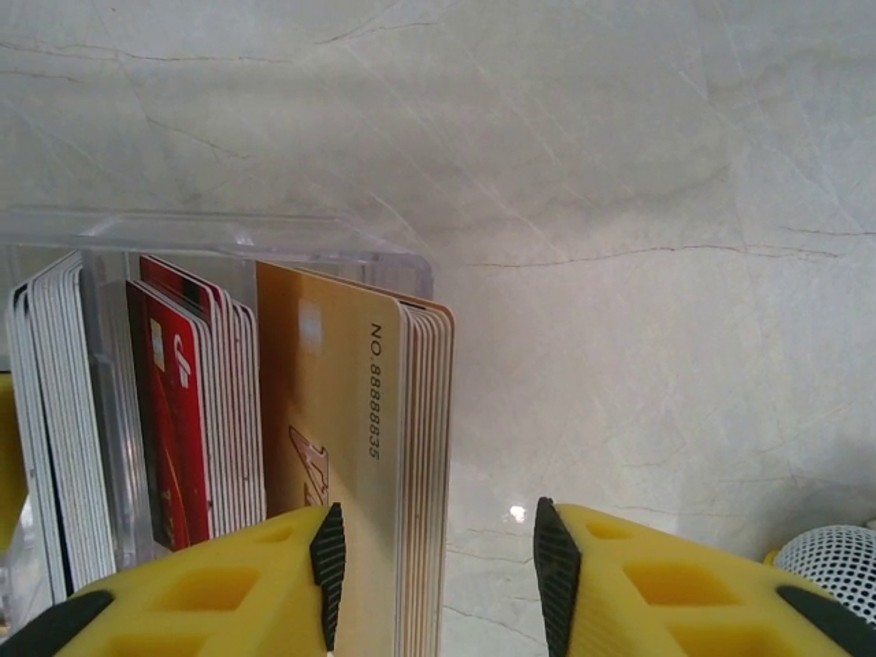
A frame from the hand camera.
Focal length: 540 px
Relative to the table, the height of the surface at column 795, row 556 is 0.7 inches.
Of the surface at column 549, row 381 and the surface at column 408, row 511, the surface at column 549, row 381 is lower.
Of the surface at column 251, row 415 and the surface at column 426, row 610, the surface at column 426, row 610 is higher.
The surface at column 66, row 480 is 2.3 inches above the table.
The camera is 6.2 inches above the table.
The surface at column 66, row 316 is 2.2 inches above the table.
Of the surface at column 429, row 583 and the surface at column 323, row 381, the surface at column 323, row 381 is lower.
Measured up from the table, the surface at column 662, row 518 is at 0.0 inches.
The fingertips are 3.1 inches off the table.
